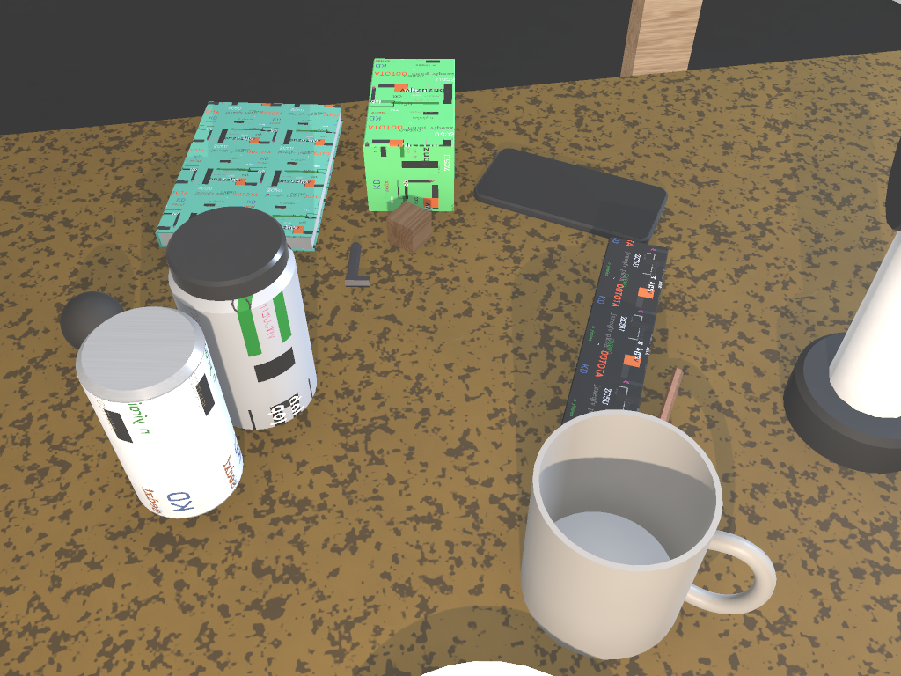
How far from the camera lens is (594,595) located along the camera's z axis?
0.418 m

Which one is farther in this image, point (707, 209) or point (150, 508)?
point (707, 209)

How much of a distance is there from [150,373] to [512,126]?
45.9 cm

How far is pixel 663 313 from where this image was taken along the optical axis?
638mm

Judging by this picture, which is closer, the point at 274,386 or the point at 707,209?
the point at 274,386

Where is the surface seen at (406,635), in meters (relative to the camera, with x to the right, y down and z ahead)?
(-0.024, 0.163, 0.477)

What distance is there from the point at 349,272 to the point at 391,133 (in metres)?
0.115

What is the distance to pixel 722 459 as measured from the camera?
1.815ft

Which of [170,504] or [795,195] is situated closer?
[170,504]

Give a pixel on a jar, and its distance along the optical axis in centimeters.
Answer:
(245, 312), 48.3 centimeters

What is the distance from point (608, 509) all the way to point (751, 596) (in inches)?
4.08

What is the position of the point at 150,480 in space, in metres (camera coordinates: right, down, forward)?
(-0.169, 0.080, 0.490)

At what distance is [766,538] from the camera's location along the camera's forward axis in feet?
1.695

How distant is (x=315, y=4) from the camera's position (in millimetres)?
2800

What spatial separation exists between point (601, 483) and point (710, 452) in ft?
0.321

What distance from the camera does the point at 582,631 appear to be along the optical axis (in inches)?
17.70

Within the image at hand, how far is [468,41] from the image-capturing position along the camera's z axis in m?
2.648

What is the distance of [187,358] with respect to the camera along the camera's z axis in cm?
45.0
